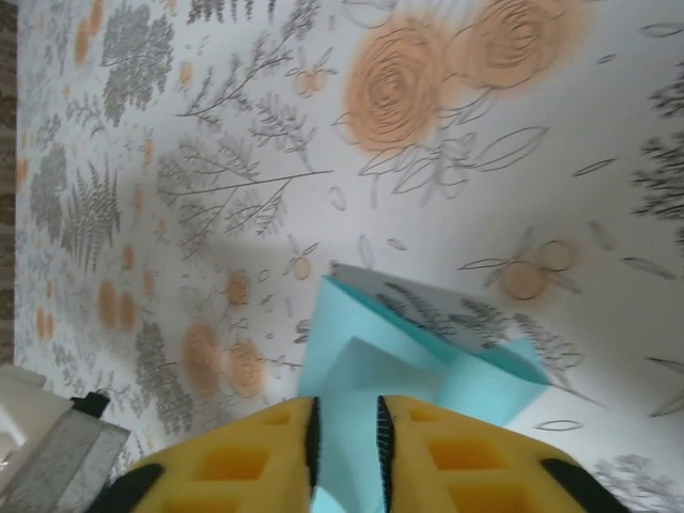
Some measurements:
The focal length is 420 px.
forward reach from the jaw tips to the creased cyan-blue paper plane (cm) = 4.8
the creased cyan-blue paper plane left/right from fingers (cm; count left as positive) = -0.7
